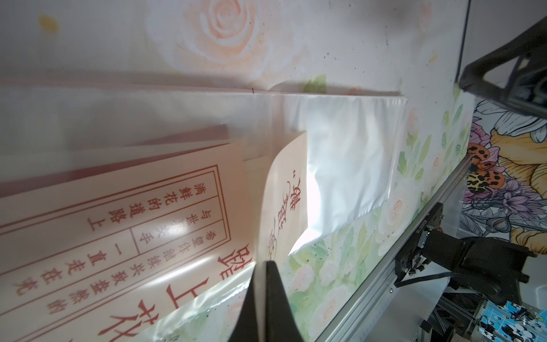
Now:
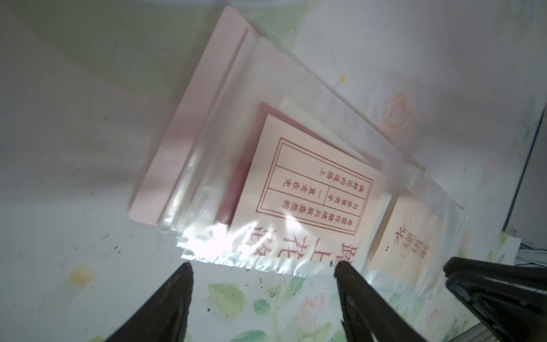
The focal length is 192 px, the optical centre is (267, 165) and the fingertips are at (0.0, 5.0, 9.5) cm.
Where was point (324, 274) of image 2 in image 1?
[221, 293]
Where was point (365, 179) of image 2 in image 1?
[200, 173]
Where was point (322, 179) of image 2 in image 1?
[104, 231]
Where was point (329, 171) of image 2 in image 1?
[111, 211]
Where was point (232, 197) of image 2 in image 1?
out of view
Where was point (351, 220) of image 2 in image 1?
[210, 232]
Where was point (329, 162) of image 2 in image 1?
[100, 200]
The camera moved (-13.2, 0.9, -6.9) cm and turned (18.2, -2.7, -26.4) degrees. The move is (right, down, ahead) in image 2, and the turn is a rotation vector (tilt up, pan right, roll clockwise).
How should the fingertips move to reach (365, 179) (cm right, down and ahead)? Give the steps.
Match in image 1: (200, 173)
Lens distortion: small
Without the rotation = (200, 173) rotated by (-18.2, 2.7, 26.4) degrees = (197, 204)
Parallax in x = 197 − 365 = -168 px
Pixels from centre = 197 − 267 = -70 px
Depth = (focal length × move right − pixels from centre × move ahead) ÷ parallax = (192 × (-13.2) − (-70) × (-6.9)) ÷ (-168) = (-2534.4 − 483) ÷ (-168) = -3017.4 ÷ (-168) = 18.0 cm
Right of the camera = (x − centre x) × depth ÷ focal length = (365 − 267) × 18.0 ÷ 192 = 9.2 cm
Down from the camera = (y − centre y) × depth ÷ focal length = (179 − 165) × 18.0 ÷ 192 = 1.3 cm
Offset = (right, down, depth) − fingertips = (9.2, 1.3, 18.0) − (0.0, 5.0, 9.5) = (9.2, -3.7, 8.5) cm
Is that point where the fingertips would close? no
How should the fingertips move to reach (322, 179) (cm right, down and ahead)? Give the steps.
Match in image 1: (104, 231)
Lens distortion: small
Without the rotation = (104, 231) rotated by (-18.2, 2.7, 26.4) degrees = (77, 213)
Parallax in x = 77 − 322 = -245 px
Pixels from centre = 77 − 267 = -190 px
Depth = (focal length × move right − pixels from centre × move ahead) ÷ parallax = (192 × (-13.2) − (-190) × (-6.9)) ÷ (-245) = (-2534.4 − 1311) ÷ (-245) = -3845.4 ÷ (-245) = 15.7 cm
Right of the camera = (x − centre x) × depth ÷ focal length = (322 − 267) × 15.7 ÷ 192 = 4.5 cm
Down from the camera = (y − centre y) × depth ÷ focal length = (179 − 165) × 15.7 ÷ 192 = 1.1 cm
Offset = (right, down, depth) − fingertips = (4.5, 1.1, 15.7) − (0.0, 5.0, 9.5) = (4.5, -3.9, 6.2) cm
Is that point where the fingertips would close? no
